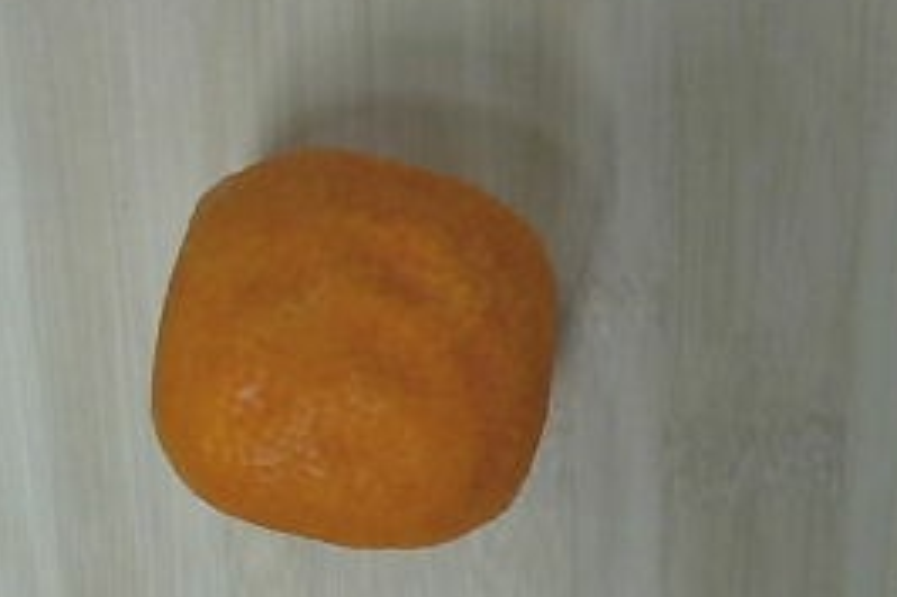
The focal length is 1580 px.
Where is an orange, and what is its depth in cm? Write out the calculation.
Location: (359, 322)
Edge pixels: (167, 306), (548, 395)
Span in pixels = √((548 − 167)² + (395 − 306)²) = 391 px
Real span ≈ 7.0 cm
Distance = focal length × real span ÷ span in pixels = 1580 × 7.0 ÷ 391 = 28.3 cm
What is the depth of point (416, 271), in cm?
27.5
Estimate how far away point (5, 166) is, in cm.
32.9
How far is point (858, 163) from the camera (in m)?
0.32
